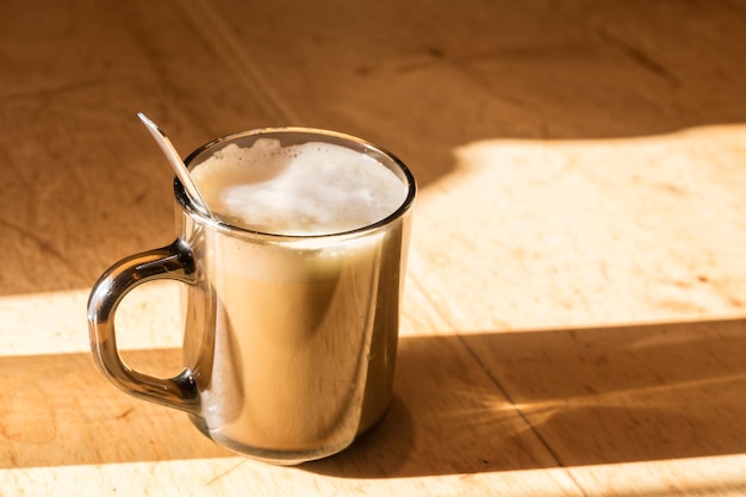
Measured along its longest side, the milk foam is about 0.08 metres.
For the mug handle at 105,323, the width is 0.04 metres.
